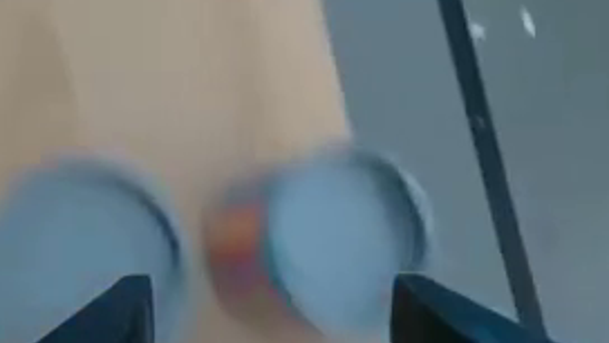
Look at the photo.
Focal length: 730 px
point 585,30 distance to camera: 77.5 inches.
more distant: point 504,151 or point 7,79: Point 504,151.
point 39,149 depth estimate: 9.9 inches.
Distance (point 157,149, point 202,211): 1.2 inches.
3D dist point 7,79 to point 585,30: 76.1 inches.
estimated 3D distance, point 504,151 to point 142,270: 64.0 inches.
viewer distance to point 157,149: 10.8 inches.
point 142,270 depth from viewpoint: 8.3 inches.
